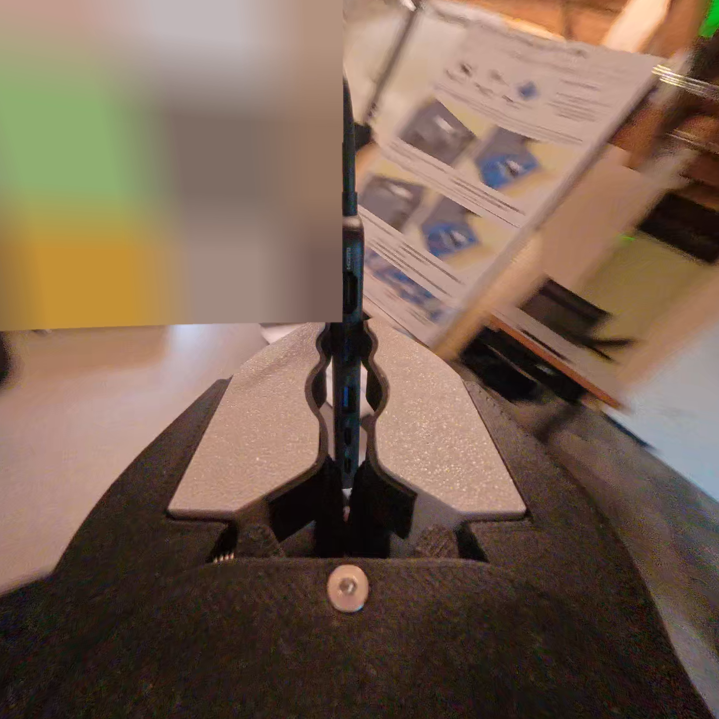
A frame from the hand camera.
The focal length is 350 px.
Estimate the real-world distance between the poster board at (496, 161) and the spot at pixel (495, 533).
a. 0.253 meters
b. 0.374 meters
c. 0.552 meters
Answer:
c
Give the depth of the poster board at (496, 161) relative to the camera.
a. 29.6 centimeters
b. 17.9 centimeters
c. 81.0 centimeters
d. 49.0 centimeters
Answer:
d
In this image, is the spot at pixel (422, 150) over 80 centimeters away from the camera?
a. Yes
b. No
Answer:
b
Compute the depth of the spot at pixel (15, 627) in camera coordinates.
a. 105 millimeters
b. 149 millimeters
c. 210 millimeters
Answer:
c
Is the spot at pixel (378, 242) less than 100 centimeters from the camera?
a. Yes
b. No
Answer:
a
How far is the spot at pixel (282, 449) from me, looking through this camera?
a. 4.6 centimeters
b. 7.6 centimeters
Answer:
b
